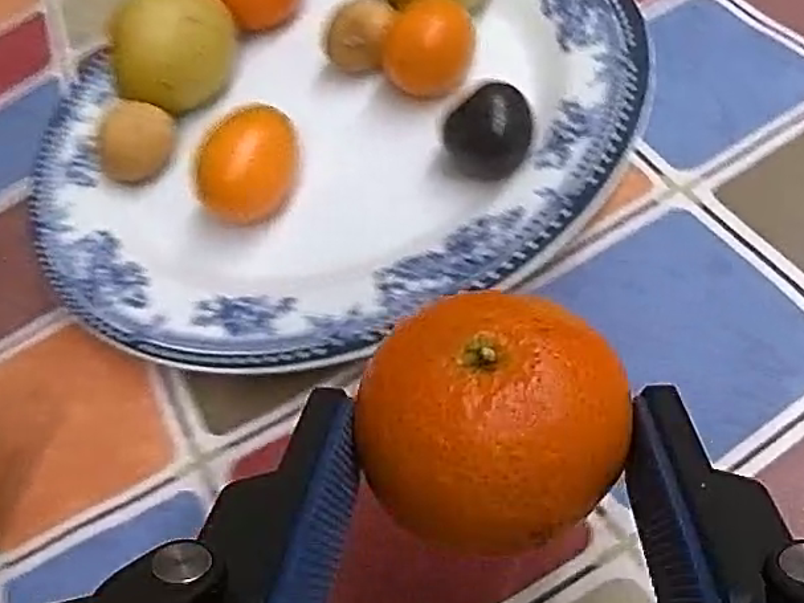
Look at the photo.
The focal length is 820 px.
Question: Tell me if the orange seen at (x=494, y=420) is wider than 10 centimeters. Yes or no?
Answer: no

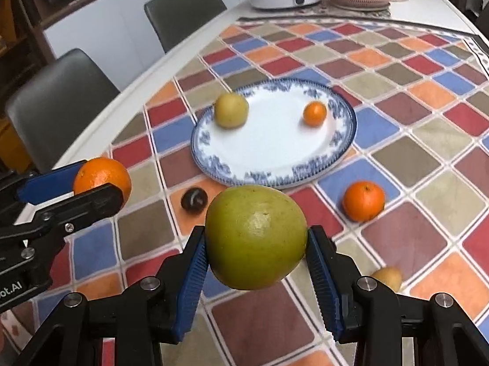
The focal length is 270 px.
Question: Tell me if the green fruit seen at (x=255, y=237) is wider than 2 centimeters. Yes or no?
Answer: yes

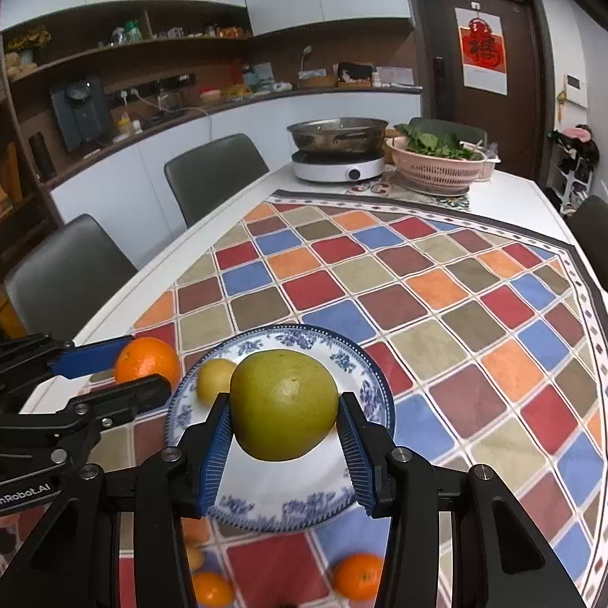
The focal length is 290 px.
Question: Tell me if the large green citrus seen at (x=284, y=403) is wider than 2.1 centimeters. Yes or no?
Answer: yes

